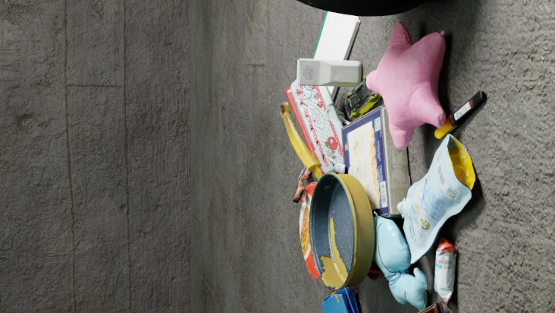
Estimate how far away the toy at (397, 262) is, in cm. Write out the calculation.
Endpoints: (374, 217), (424, 308)
Physical size ≈ 16.5 cm
Size in pixels = sqrt((424 - 374)^2 + (308 - 217)^2) = 104 px
Focal length ≈ 700 px
Depth = focal length * physical size / size in pixels = 700 * 16.5 / 104 = 111.1 cm
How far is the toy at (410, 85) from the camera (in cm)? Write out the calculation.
Endpoints: (400, 21), (401, 149)
Physical size ≈ 18.8 cm
Size in pixels = sqrt((401 - 400)^2 + (149 - 21)^2) = 128 px
Depth = focal length * physical size / size in pixels = 700 * 18.8 / 128 = 102.8 cm
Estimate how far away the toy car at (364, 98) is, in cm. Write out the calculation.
Endpoints: (347, 119), (380, 94)
Physical size ≈ 7.3 cm
Size in pixels = sqrt((380 - 347)^2 + (119 - 94)^2) = 41 px
Depth = focal length * physical size / size in pixels = 700 * 7.3 / 41 = 124.6 cm
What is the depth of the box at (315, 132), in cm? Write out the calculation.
Endpoints: (296, 81), (335, 172)
Physical size ≈ 19.3 cm
Size in pixels = sqrt((335 - 296)^2 + (172 - 81)^2) = 99 px
Depth = focal length * physical size / size in pixels = 700 * 19.3 / 99 = 136.5 cm
